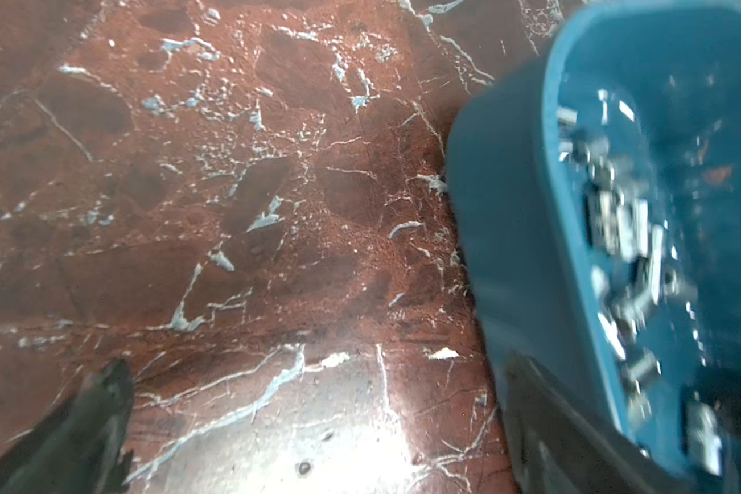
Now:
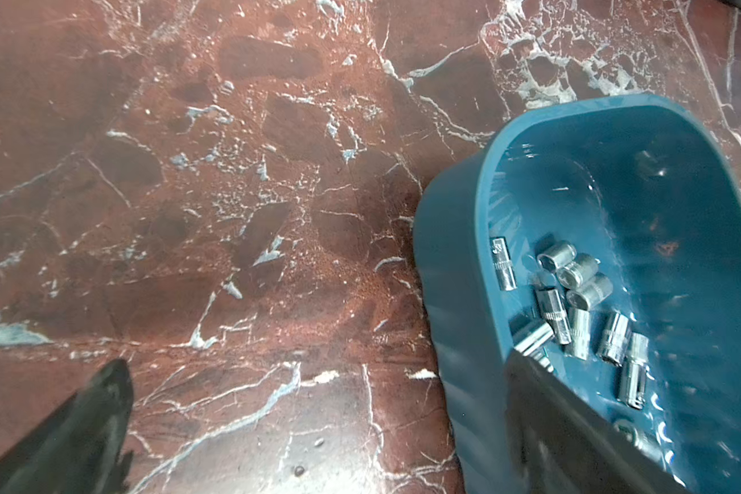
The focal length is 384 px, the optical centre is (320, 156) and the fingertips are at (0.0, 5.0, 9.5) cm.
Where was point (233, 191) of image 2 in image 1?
[221, 143]
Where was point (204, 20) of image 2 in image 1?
out of view
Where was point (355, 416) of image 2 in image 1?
[369, 403]
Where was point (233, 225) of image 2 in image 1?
[221, 184]
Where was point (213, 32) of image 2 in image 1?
out of view
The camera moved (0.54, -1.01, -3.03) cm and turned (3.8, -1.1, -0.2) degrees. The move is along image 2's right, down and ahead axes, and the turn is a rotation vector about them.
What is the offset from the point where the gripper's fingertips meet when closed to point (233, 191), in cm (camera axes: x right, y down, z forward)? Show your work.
Match in image 1: (221, 143)
Lens distortion: small, but non-square pixels can throw off triangulation
Depth by eye ~ 17.4 cm
Right of the camera = (x - centre x) * depth / focal length = (233 - 320) * 17.4 / 384 = -3.9 cm
Down from the camera = (y - centre y) * depth / focal length = (191 - 156) * 17.4 / 384 = 1.6 cm
From the fingertips = (right, down, depth) - fingertips = (-3.9, 1.6, 17.4) - (0.0, 5.0, 9.5) = (-3.9, -3.4, 7.9) cm
Between the fingers? no
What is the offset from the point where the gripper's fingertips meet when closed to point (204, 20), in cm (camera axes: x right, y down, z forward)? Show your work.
Match in image 1: out of view, so can't triangulate
Depth by eye ~ 18.7 cm
Right of the camera ~ -5.7 cm
Down from the camera ~ -6.2 cm
From the fingertips = (right, down, depth) - fingertips = (-5.7, -6.2, 18.7) - (0.0, 5.0, 9.5) = (-5.7, -11.2, 9.2) cm
Between the fingers? no
